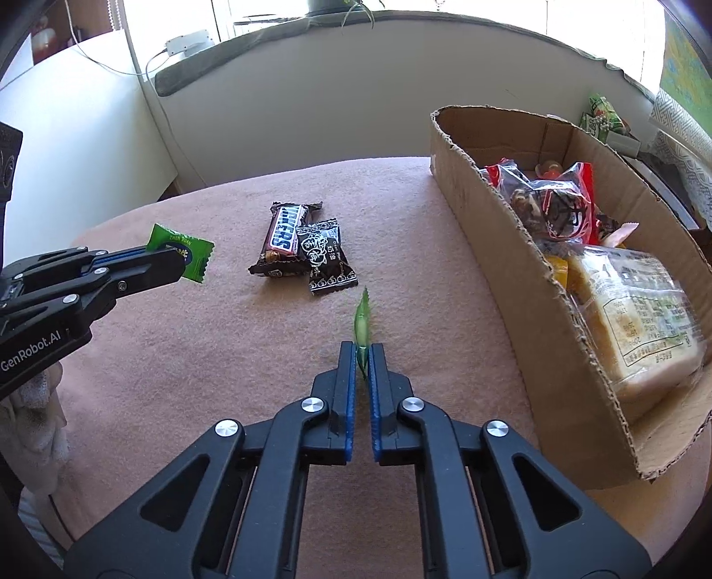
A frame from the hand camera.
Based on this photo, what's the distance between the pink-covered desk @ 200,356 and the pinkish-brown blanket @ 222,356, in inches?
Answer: 0.7 inches
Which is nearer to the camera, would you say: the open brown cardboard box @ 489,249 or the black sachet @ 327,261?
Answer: the open brown cardboard box
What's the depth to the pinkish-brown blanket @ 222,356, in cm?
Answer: 14.3 centimeters
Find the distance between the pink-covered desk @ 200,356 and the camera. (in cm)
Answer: 14.4 centimeters
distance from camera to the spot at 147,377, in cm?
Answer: 13.6 centimeters
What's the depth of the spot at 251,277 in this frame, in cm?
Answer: 17.8 centimeters
